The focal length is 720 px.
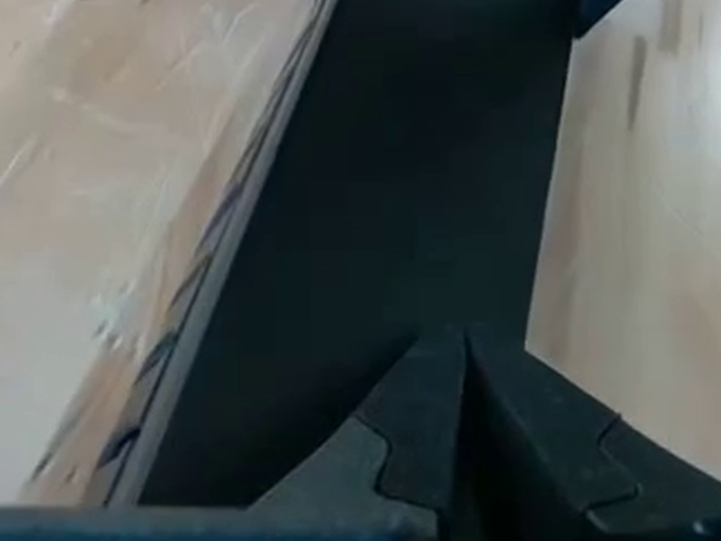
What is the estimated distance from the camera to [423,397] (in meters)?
0.079

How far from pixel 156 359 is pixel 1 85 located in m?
0.063

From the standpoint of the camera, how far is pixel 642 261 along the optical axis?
193 millimetres

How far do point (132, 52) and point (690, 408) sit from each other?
6.37 inches

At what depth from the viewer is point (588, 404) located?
0.077 meters

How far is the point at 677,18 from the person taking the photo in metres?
0.230

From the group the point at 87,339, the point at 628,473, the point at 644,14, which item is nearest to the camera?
the point at 628,473

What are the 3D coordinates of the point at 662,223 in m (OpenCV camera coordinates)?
(0.085, -0.013, 0.200)

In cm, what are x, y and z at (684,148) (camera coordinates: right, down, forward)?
(9.7, -3.7, 20.9)

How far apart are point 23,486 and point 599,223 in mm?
147

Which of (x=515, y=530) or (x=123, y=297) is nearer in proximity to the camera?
(x=515, y=530)

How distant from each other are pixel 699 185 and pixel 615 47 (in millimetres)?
49

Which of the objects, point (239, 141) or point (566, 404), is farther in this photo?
point (239, 141)

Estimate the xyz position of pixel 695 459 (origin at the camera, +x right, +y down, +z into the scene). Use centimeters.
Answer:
(8.4, 4.7, 17.9)

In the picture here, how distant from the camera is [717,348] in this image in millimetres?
196

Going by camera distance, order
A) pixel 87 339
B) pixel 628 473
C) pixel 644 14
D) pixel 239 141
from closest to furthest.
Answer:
pixel 628 473, pixel 87 339, pixel 239 141, pixel 644 14

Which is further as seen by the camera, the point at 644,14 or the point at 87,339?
the point at 644,14

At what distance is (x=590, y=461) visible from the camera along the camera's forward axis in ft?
0.212

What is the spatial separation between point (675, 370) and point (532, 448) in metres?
0.138

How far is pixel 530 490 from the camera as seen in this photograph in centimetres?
6.8

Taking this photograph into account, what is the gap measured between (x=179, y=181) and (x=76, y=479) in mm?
60

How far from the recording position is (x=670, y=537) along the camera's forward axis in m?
0.041

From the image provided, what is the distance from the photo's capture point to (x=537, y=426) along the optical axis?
0.072m
